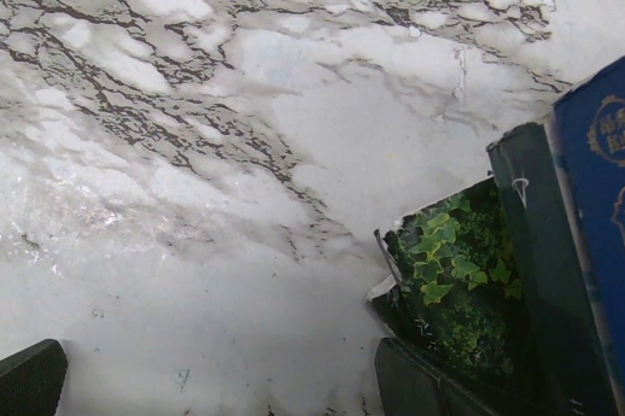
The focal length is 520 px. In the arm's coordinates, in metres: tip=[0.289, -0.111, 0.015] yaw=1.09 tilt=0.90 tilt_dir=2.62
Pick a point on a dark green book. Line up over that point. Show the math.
Dark green book: pixel (572, 357)
Where the gripper would land: (219, 347)
Error right in the picture ≈ 0.073 m
Error up in the picture ≈ 0.003 m
Picture right, in the arm's axes = (cos(yaw), sin(yaw)) = (cos(1.09), sin(1.09)) = (0.462, 0.887)
Picture up, in the arm's axes = (-sin(yaw), cos(yaw)) = (-0.887, 0.462)
Move = error right × picture right + error up × picture up = 0.073 × (0.462, 0.887) + 0.003 × (-0.887, 0.462) = (0.031, 0.066) m
Target = tip + move = (0.289, -0.111) + (0.031, 0.066) = (0.320, -0.045) m
Distance to move = √(0.031² + 0.066²) = 0.073 m
Already lined up (within 0.02 m)? 0.073 ≥ 0.02, so no
